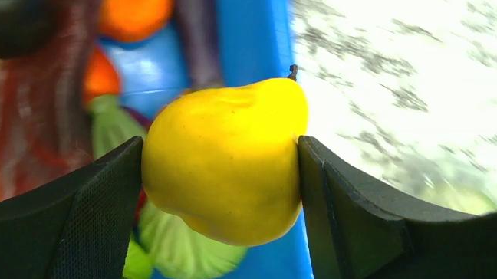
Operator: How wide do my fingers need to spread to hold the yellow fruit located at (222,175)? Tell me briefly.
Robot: Something like 6.1 cm.
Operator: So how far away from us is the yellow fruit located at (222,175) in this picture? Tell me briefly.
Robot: Looks like 11.9 cm.
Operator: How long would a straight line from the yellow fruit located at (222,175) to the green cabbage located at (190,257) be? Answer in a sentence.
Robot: They're about 16.8 cm apart.
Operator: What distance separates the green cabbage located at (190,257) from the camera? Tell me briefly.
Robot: Estimated at 25.5 cm.
